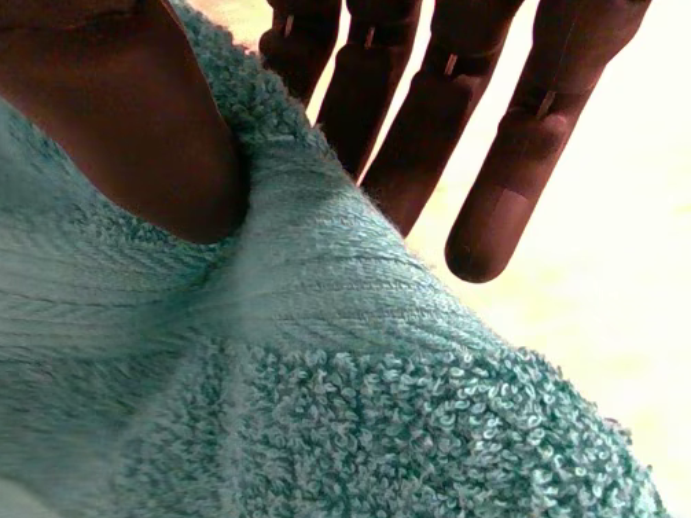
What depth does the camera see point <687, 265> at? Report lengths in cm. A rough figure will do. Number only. 66
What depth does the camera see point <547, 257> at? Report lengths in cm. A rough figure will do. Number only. 63
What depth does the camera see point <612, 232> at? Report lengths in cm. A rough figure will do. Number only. 65
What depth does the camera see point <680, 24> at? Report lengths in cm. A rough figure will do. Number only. 68
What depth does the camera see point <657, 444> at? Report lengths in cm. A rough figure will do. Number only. 64
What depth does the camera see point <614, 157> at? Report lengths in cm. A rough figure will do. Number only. 65
